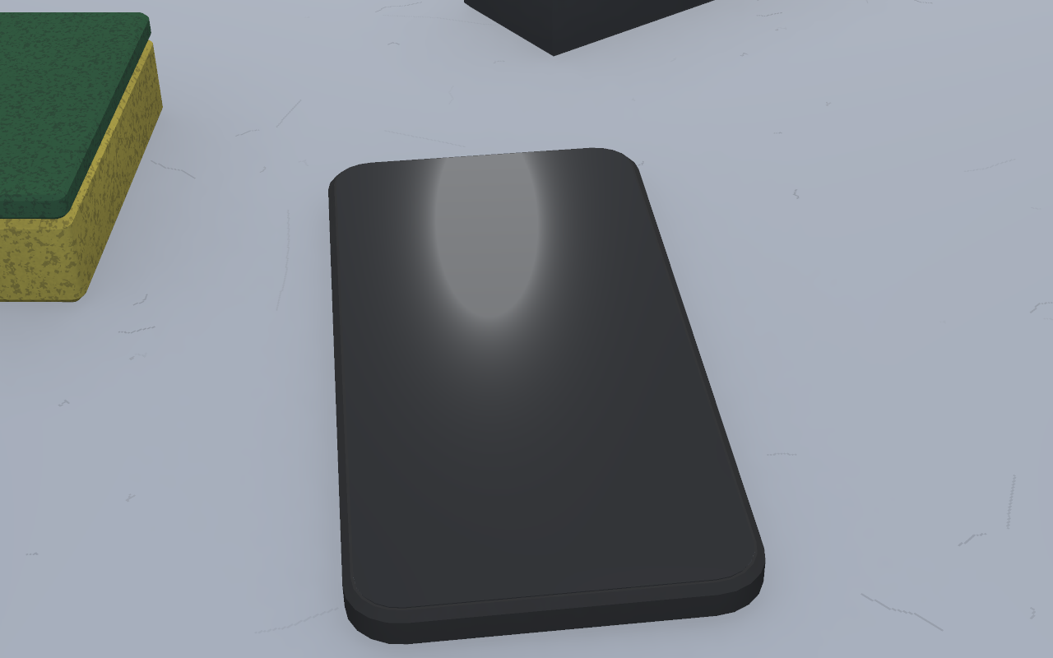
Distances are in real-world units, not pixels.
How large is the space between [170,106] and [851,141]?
6.93 inches

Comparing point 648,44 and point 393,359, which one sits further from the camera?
point 648,44

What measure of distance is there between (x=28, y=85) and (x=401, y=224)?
95 millimetres

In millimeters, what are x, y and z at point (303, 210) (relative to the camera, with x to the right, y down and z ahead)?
(-53, -28, 399)

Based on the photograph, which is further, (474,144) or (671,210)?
(474,144)

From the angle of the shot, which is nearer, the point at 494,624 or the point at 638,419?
the point at 494,624

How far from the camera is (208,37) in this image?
0.475 m

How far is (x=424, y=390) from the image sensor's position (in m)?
0.329

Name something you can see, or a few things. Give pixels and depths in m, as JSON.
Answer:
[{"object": "phone", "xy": [523, 405], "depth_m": 0.325}]

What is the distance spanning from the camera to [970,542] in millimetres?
304

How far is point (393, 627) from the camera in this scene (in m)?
0.281

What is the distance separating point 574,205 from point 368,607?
0.432 feet

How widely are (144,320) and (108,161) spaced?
0.147 feet

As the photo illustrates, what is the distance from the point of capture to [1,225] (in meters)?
0.356

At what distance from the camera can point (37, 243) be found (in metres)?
0.358

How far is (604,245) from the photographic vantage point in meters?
0.370

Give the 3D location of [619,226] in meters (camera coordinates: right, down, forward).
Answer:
(0.021, -0.023, 0.376)

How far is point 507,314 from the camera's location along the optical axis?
34.9 centimetres
